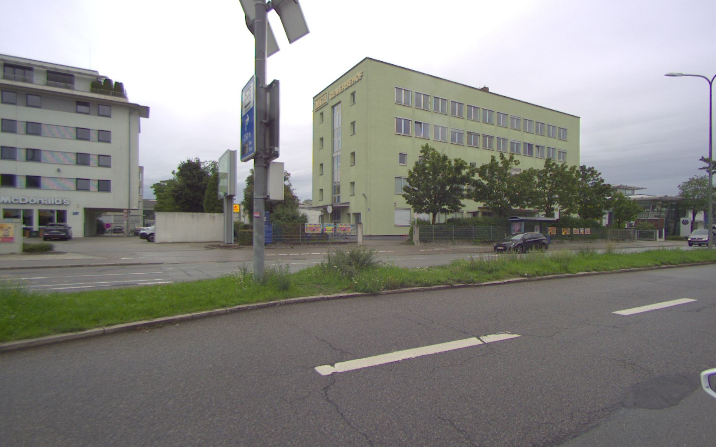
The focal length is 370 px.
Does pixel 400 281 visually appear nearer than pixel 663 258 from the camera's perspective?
Yes

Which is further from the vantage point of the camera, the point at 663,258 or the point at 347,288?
the point at 663,258

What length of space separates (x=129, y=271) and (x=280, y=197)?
7.97 metres

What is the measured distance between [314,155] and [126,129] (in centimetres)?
2243

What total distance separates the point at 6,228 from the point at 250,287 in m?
18.0

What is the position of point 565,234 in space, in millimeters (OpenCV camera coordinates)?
(23466, 1173, 41741)

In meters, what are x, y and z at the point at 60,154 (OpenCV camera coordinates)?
(-32.13, -7.15, 40.19)

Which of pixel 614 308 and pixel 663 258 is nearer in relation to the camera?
pixel 614 308

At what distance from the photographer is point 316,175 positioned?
165ft

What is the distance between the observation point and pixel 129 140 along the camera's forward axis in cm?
4378

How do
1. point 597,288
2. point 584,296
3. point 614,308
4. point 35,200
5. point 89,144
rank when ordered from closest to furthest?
point 614,308
point 584,296
point 597,288
point 35,200
point 89,144

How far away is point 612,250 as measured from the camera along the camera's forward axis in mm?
16364

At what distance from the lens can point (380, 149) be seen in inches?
1610

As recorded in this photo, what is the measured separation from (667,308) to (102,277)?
13497mm

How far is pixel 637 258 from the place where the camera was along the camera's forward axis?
14.1 m

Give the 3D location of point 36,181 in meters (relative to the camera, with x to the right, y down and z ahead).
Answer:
(-37.49, -4.68, 43.45)

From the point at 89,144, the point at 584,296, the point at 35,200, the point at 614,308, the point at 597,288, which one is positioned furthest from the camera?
the point at 89,144

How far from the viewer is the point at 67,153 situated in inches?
1595

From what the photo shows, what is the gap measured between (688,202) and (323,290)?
3211 inches

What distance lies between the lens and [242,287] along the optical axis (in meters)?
6.96

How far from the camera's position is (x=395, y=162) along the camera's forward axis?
4170cm

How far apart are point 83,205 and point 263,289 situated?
44833mm

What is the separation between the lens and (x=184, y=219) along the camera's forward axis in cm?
3023
